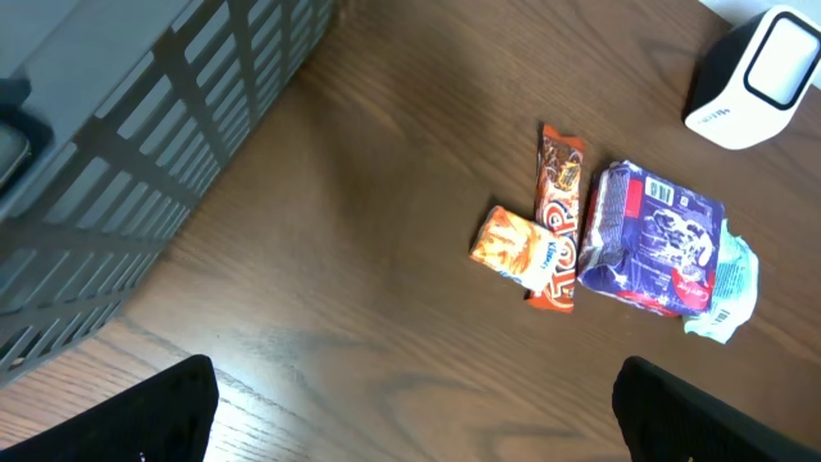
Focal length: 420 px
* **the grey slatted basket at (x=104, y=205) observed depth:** 176 millimetres.
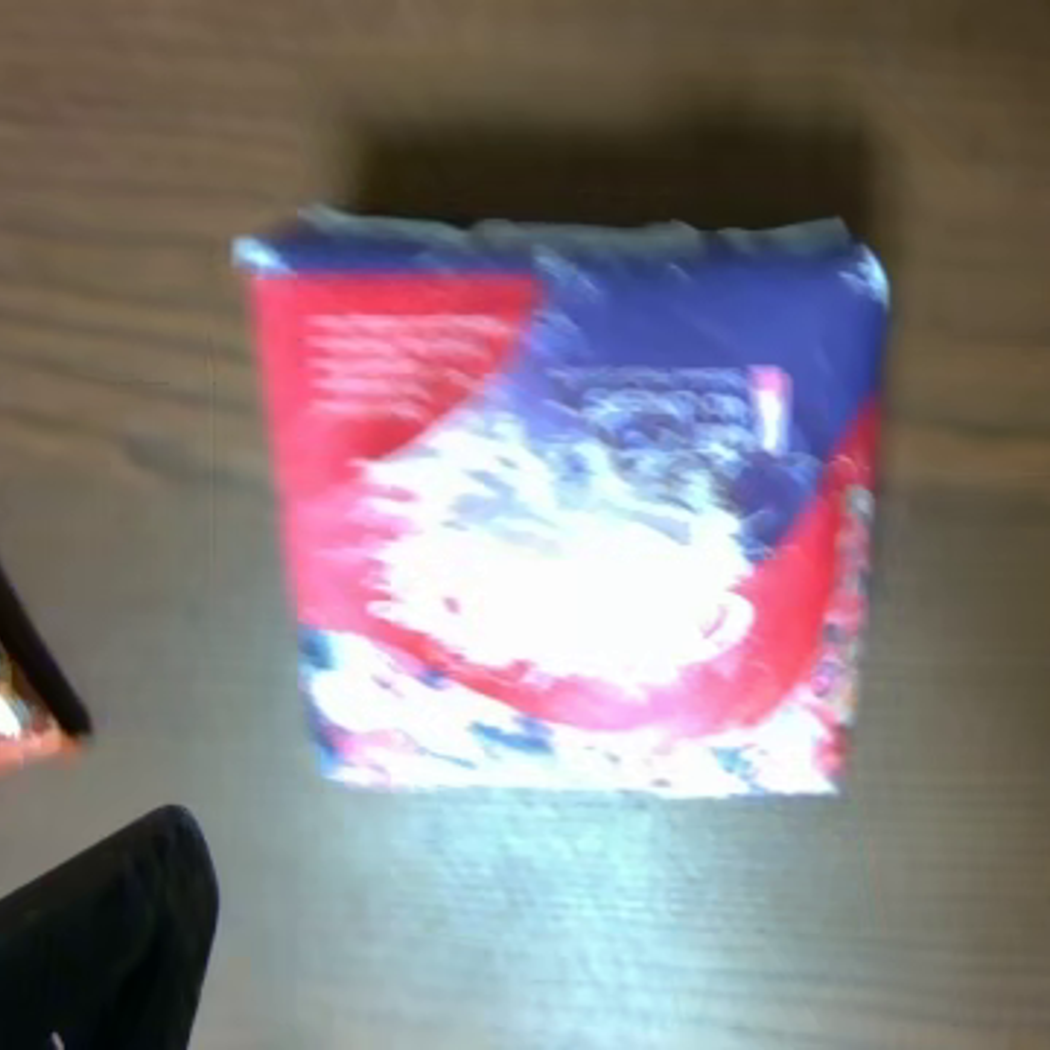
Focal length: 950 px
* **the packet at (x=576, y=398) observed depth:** 188 millimetres.
